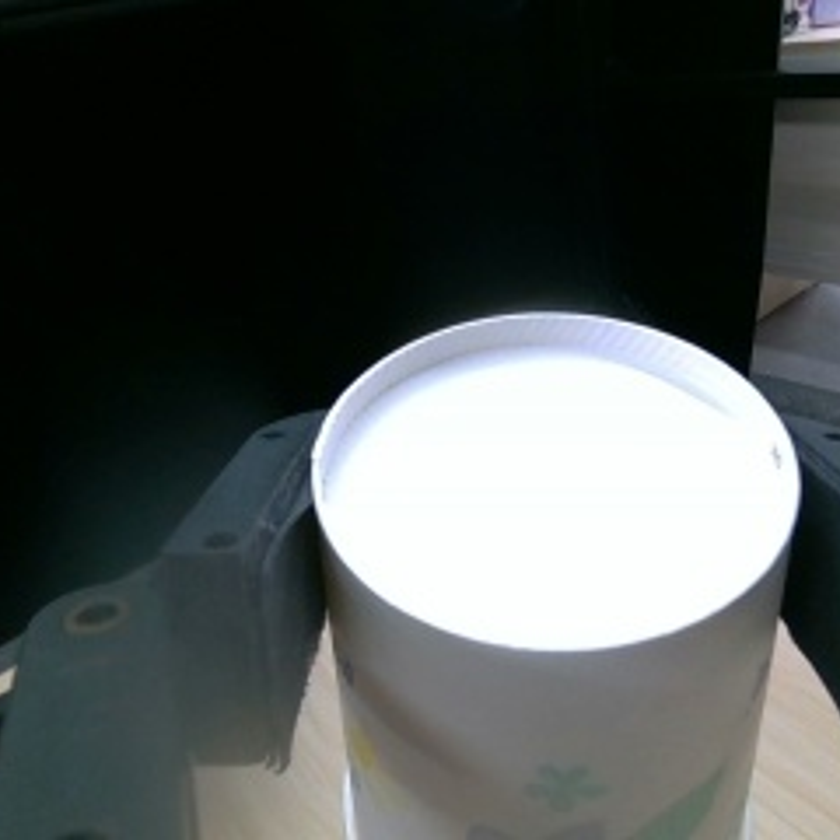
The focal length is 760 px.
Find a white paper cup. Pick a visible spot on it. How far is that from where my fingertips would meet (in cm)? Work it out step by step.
Where the fingertips would meet: pixel (538, 463), depth ≈ 11.2 cm
White paper cup: pixel (558, 470), depth ≈ 8.7 cm
Ahead = object depth - fingertip depth = 8.7 - 11.2 = -2.5 cm
Right of the fingertips ≈ 0.0 cm
Down from the fingertips ≈ -0.1 cm
Distance = √(ahead² + right² + down²) = √((-2.5)² + 0.0² + (-0.1)²) = 2.5 cm
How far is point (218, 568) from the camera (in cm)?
6.9
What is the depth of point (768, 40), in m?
1.264
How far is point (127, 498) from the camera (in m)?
0.983
